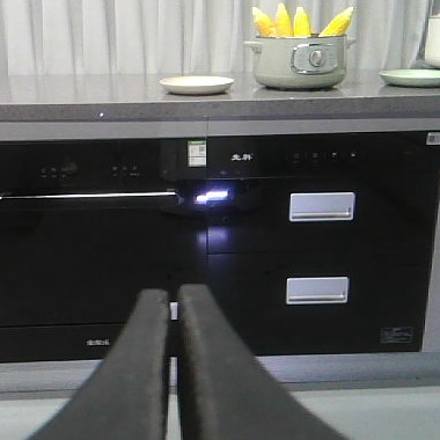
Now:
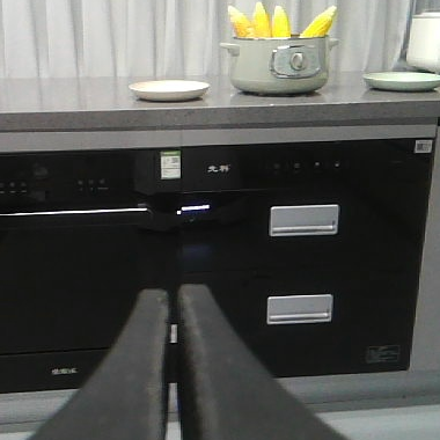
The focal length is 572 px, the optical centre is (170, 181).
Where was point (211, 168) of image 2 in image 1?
[234, 157]
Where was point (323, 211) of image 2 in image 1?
[340, 198]
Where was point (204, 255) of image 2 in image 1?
[227, 238]
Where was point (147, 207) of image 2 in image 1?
[175, 192]
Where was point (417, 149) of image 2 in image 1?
[429, 141]
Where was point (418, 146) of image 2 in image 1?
[430, 138]
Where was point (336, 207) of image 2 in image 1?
[352, 195]
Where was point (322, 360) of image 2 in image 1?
[338, 340]
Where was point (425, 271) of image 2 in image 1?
[436, 257]
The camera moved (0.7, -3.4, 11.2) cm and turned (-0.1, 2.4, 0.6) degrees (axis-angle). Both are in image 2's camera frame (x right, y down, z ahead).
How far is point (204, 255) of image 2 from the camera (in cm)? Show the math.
Match in image 1: (227, 238)
Lens distortion: small
Corrected for the turn = (227, 238) rotated by (0.1, -2.4, -0.6) degrees = (203, 236)
Shift in y = 236 - 255 = -19 px
Pixels from centre = 236 - 181 = 55 px
Depth = (focal length × move down - pixels from centre × move ahead) / shift = (572 × (-3.4) - 55 × 11.2) / (-19) = (-1944.8 - 616) / (-19) = -2560.8 / (-19) = 134.8 cm
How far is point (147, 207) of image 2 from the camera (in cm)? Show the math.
Match in image 1: (175, 192)
Lens distortion: small
Corrected for the turn = (175, 192) rotated by (0.1, -2.4, -0.6) degrees = (151, 191)
Shift in y = 191 - 207 = -16 px
Pixels from centre = 191 - 181 = 10 px
Depth = (focal length × move down - pixels from centre × move ahead) / shift = (572 × (-3.4) - 10 × 11.2) / (-16) = (-1944.8 - 112) / (-16) = -2056.8 / (-16) = 128.6 cm
